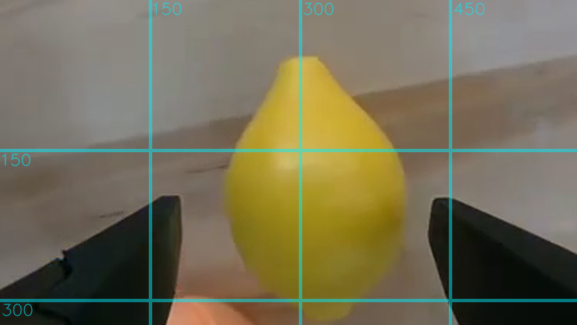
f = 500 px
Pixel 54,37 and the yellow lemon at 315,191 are 10.0 centimeters apart.
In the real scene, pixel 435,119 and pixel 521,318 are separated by 7.3 centimeters, point to point.
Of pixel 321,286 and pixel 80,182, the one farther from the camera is pixel 80,182.
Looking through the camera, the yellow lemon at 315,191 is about 11.4 centimeters away.
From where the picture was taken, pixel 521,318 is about 7.8 centimeters away.
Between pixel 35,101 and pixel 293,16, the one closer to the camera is pixel 293,16.
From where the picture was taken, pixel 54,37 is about 15.1 centimeters away.
